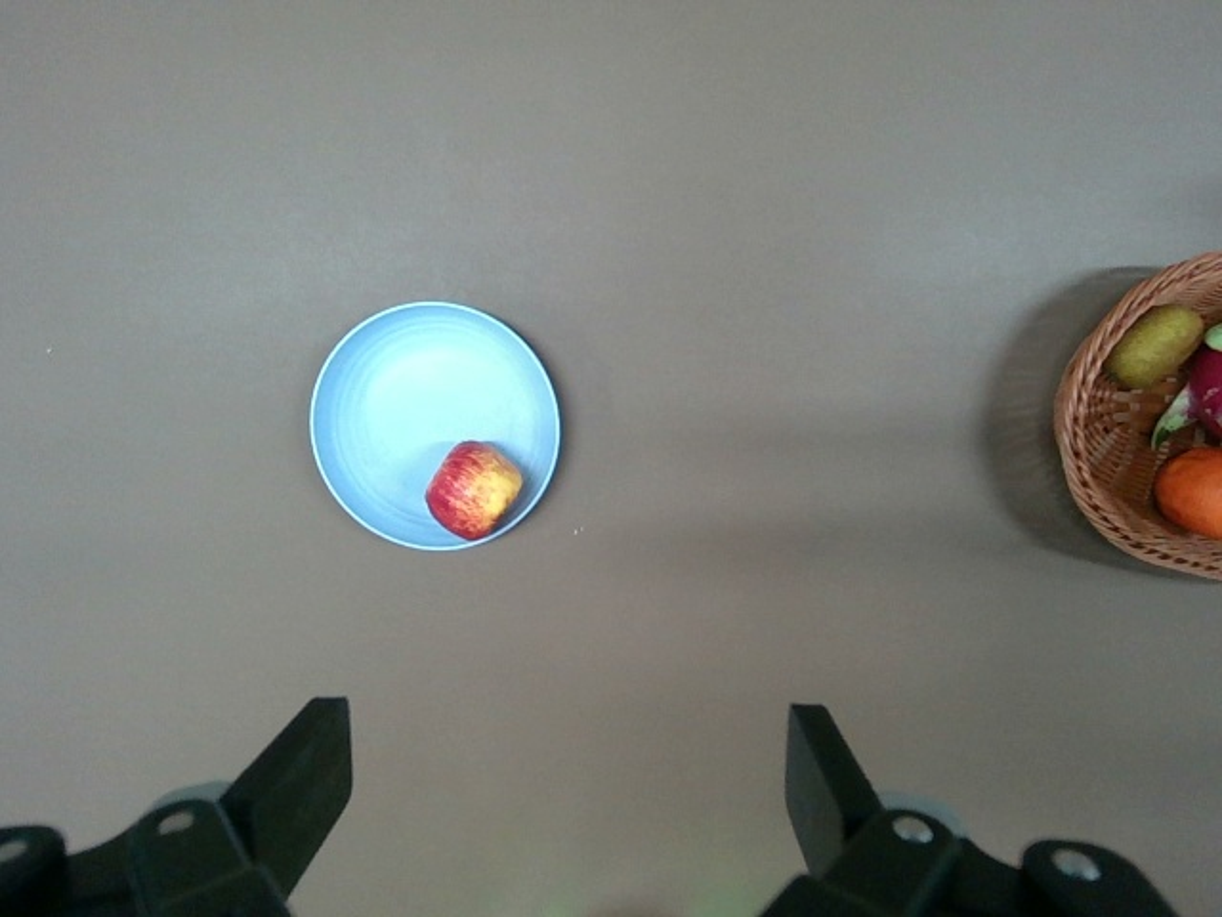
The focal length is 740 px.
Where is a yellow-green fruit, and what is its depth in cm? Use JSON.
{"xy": [1169, 333], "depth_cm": 54.5}
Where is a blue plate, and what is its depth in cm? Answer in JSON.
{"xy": [426, 377], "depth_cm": 59.8}
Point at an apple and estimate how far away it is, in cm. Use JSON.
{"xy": [478, 482], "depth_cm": 54.7}
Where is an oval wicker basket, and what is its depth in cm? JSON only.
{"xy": [1104, 421], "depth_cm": 60.5}
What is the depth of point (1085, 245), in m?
0.599
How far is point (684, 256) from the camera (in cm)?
59.3
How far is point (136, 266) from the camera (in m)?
0.586
